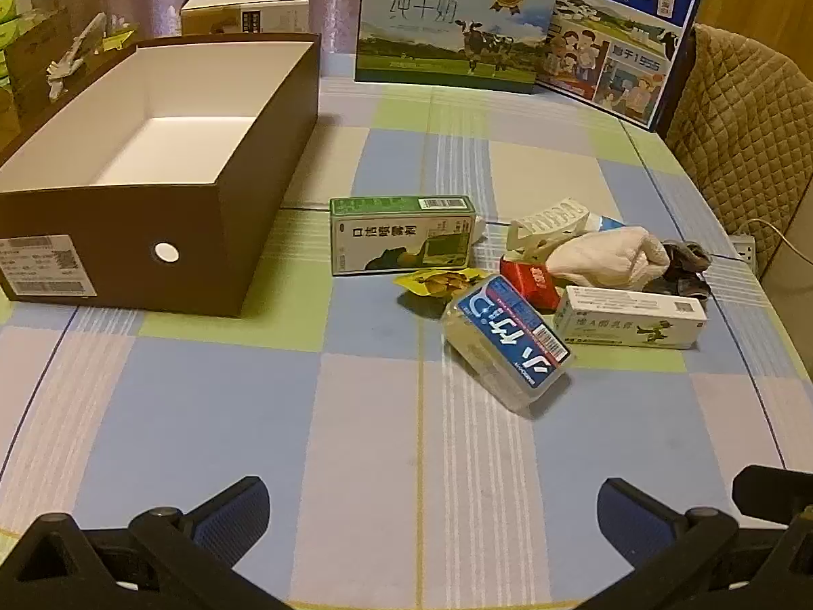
What's the span of the blue label near (x=516, y=331) along its longest direction, in inches?
2.8
Which is farther out, the blue label near (x=516, y=331) or the red packet near (x=532, y=282)?
red packet
I want to know how far the white cloth near (x=625, y=257) is from the camera. Measure in inches.
14.6
